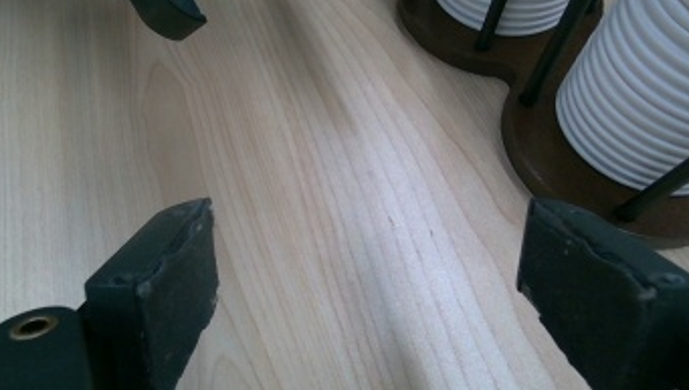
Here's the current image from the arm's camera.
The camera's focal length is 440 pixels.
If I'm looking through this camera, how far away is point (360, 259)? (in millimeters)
179 mm
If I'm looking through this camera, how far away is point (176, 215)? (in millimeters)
89 mm
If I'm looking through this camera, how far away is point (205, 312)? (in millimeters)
91 mm
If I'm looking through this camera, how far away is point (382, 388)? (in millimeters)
155 mm
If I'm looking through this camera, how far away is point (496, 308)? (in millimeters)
169 mm
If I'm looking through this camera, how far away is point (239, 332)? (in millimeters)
165 mm
